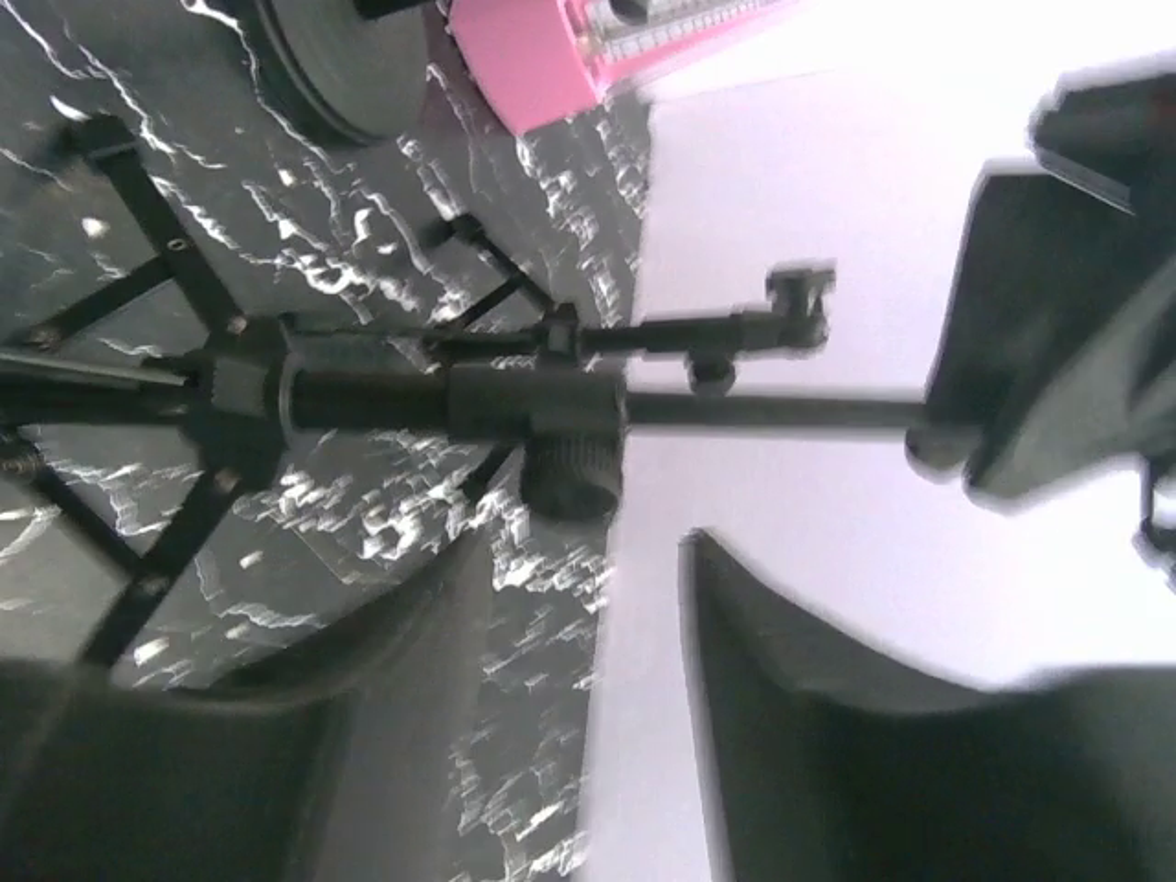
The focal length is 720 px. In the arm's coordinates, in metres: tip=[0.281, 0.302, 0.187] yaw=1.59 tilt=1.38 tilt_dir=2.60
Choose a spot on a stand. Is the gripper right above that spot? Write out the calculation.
Stand: pixel (344, 63)
Spot straight below the gripper: (45, 537)
Offset right in the image: about 0.088 m
Offset up in the image: about 0.200 m
Image right, in the arm's axes = (cos(yaw), sin(yaw)) = (cos(1.59), sin(1.59)) = (-0.019, 1.000)
Image up, in the arm's axes = (-sin(yaw), cos(yaw)) = (-1.000, -0.019)
Move = offset right * image right + offset up * image up = 0.088 * (-0.019, 1.000) + 0.200 * (-1.000, -0.019) = (-0.202, 0.084) m
Target = tip + move = (0.281, 0.302) + (-0.202, 0.084) = (0.079, 0.386) m
Distance to move = sqrt((-0.202)^2 + 0.084^2) = 0.219 m
Lined up (within 0.02 m)? 0.219 >= 0.02, so no
